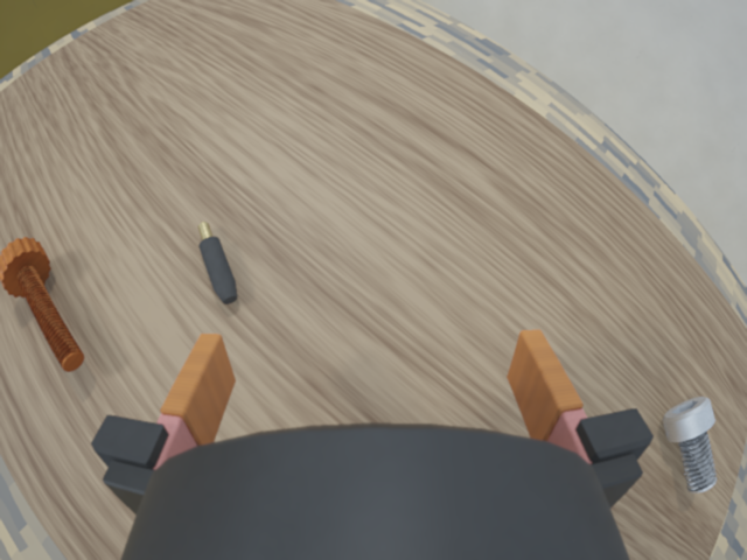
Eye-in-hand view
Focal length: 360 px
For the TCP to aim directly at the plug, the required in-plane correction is 6 cm to the left and 0 cm up.
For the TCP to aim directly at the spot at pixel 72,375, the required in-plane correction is 13 cm to the left and 3 cm down.
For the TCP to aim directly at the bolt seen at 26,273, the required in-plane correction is 16 cm to the left and 1 cm up.
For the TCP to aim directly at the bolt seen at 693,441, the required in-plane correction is 17 cm to the right and 7 cm down.
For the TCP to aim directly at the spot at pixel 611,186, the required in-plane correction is 18 cm to the right and 2 cm up.
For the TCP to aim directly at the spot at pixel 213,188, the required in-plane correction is 8 cm to the left and 2 cm up.
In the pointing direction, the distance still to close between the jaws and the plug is 5 cm.
